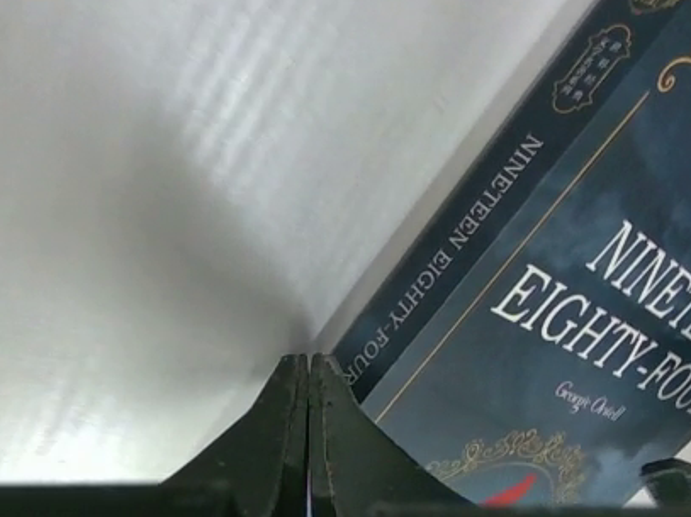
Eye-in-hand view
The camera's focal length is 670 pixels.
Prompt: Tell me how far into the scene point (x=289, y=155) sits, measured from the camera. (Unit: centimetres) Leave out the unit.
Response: 12.0

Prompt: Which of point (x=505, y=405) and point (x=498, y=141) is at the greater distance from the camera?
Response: point (x=505, y=405)

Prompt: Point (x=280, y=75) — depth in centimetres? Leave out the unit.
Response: 11.1

